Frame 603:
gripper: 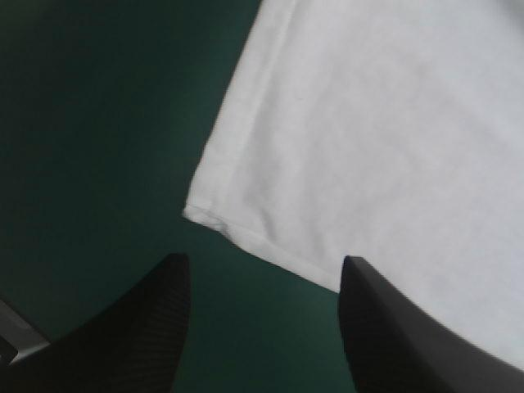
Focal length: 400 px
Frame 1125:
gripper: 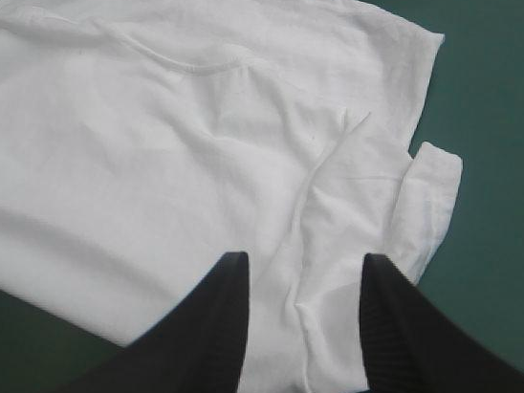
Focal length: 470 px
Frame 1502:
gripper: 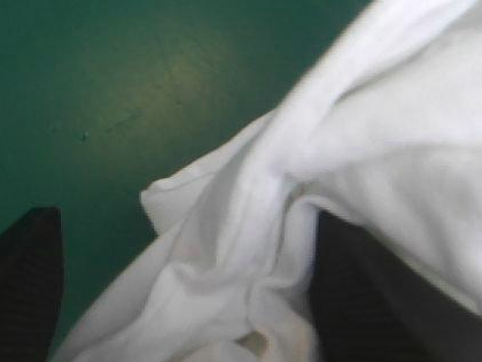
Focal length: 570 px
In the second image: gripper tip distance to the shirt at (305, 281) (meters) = 0.216
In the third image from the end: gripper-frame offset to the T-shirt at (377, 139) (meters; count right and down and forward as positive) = 0.061, -0.015, 0.109
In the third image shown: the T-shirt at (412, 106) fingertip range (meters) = 0.055
